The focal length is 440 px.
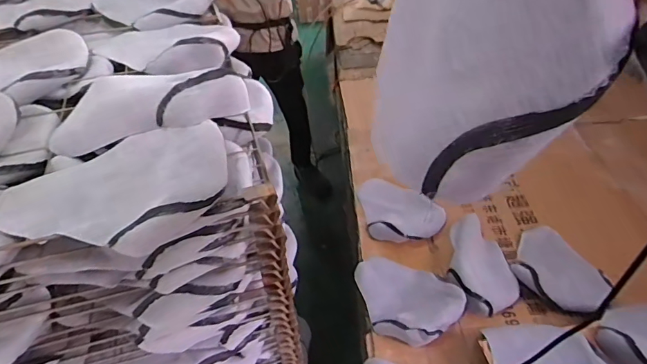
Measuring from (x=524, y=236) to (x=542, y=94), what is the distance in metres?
0.978

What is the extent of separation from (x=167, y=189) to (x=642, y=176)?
1.305 metres

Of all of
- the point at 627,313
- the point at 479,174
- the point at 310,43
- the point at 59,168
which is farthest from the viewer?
the point at 310,43

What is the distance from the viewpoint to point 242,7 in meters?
1.660

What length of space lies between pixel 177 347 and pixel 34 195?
0.309 m

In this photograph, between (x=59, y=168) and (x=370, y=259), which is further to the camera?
(x=370, y=259)

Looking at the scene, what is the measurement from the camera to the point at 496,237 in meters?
1.167

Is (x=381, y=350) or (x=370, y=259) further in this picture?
(x=370, y=259)

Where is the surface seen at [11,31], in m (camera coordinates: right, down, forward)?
(-0.715, -0.344, 1.005)

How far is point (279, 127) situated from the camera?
2369 mm

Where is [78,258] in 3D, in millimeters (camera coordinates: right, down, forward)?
(-300, 94, 537)

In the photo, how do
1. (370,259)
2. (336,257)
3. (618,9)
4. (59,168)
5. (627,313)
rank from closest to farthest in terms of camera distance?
(618,9) < (59,168) < (627,313) < (370,259) < (336,257)

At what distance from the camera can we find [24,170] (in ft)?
1.971

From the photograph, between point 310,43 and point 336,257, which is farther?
point 310,43

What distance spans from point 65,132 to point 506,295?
36.82 inches

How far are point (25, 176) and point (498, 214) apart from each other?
1.096 metres

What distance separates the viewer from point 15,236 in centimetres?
50.7

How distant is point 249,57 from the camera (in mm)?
1738

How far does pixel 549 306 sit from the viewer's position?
3.221 ft

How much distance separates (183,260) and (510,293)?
782mm

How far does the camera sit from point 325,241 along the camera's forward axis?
7.178 feet

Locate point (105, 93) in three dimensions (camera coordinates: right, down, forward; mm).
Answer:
(-313, -128, 630)

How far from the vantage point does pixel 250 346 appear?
784 mm
